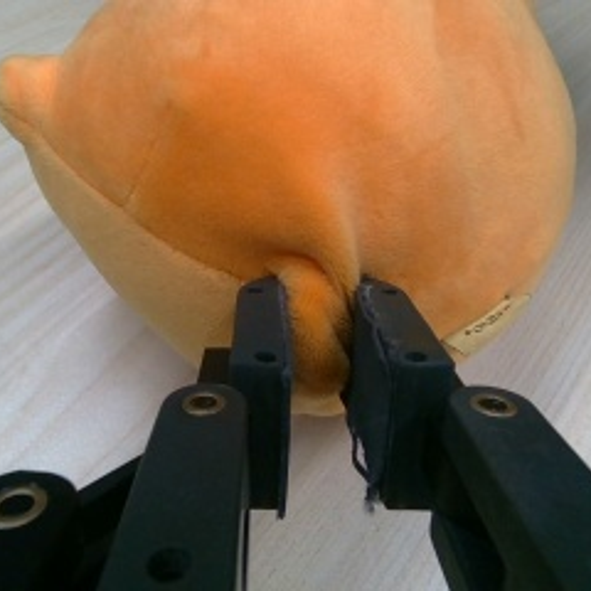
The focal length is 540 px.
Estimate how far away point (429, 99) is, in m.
0.110
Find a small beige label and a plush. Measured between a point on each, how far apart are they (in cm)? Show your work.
Small beige label: pixel (471, 338), depth ≈ 12.3 cm
Plush: pixel (323, 141), depth ≈ 9.7 cm
Gap in the image plane ≈ 5.3 cm
Depth gap = 12.3 − 9.7 = 2.6 cm
Straight-line distance = √(gap in the image plane² + depth gap²) = √(5.3² + 2.6²) = 5.9 cm
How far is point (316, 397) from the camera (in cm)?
10.2
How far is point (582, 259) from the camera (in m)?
0.203
